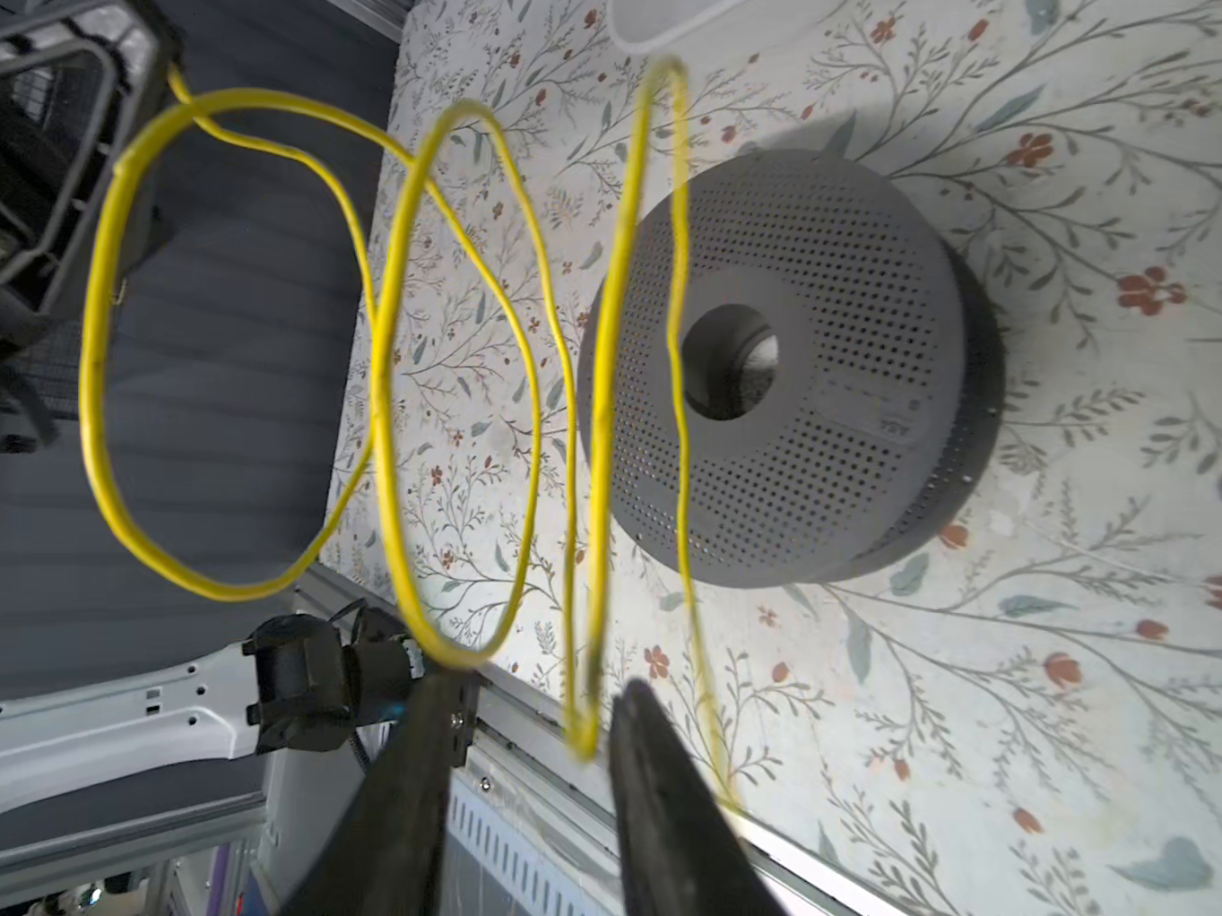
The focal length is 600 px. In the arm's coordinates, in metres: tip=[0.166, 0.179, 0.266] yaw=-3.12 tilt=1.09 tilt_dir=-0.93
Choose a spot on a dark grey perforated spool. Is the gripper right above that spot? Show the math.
Dark grey perforated spool: pixel (844, 430)
Spot straight below the gripper: (980, 636)
Error right in the picture ≈ -0.014 m
Error up in the picture ≈ 0.075 m
Picture right, in the arm's axes = (cos(yaw), sin(yaw)) = (cos(-3.12), sin(-3.12)) = (-1.000, -0.022)
Picture up, in the arm's axes = (-sin(yaw), cos(yaw)) = (0.022, -1.000)
Move = error right · picture right + error up · picture up = -0.014 · (-1.000, -0.022) + 0.075 · (0.022, -1.000) = (0.016, -0.075) m
Target = tip + move = (0.166, 0.179) + (0.016, -0.075) = (0.182, 0.104) m
Distance to move = √(0.016² + (-0.075)²) = 0.077 m
Lined up (within 0.02 m)? 0.077 ≥ 0.02, so no
